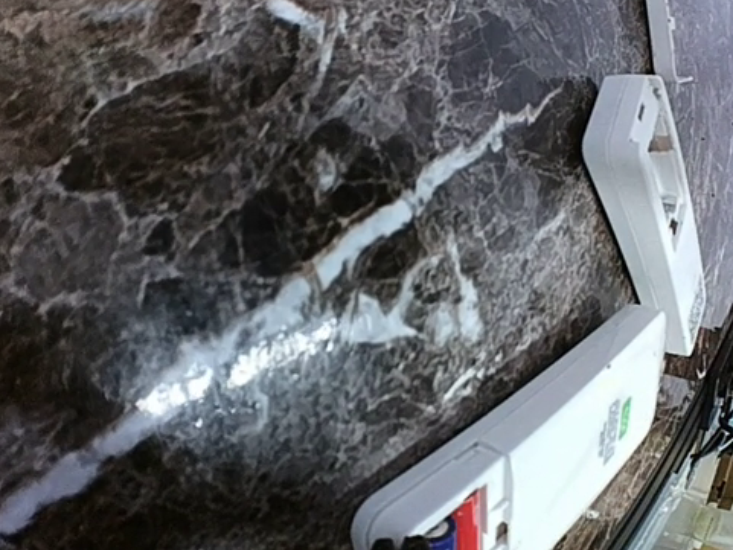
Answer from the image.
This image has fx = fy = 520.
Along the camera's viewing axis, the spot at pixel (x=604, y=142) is 13.2 centimetres out.
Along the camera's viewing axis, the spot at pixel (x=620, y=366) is 14.4 centimetres out.
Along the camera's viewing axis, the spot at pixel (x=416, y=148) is 9.6 centimetres out.
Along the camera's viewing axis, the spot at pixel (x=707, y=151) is 27.8 centimetres out.
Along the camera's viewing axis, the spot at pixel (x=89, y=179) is 5.8 centimetres out.
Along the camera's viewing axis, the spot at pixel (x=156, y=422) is 6.8 centimetres out.
